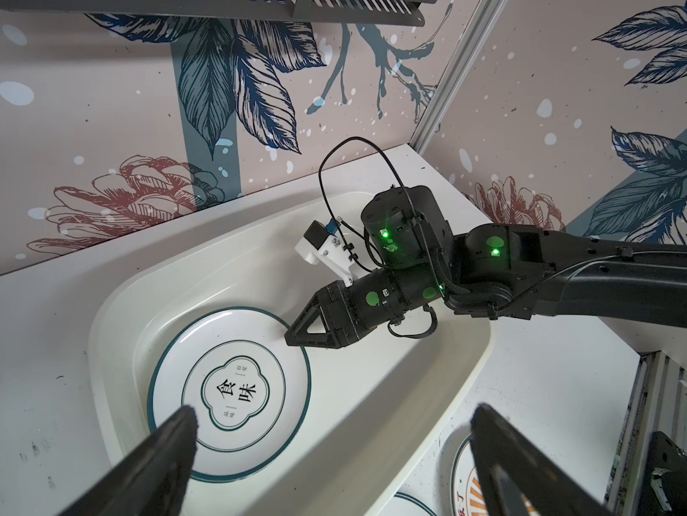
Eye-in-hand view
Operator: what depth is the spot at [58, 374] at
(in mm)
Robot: around 320 millimeters
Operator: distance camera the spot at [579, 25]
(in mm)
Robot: around 546 millimeters
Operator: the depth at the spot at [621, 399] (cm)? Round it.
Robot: around 55 centimeters
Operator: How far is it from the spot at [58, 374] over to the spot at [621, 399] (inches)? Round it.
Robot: around 34 inches
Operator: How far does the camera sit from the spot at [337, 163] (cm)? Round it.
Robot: around 71 centimeters
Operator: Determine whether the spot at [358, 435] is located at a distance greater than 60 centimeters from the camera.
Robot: no
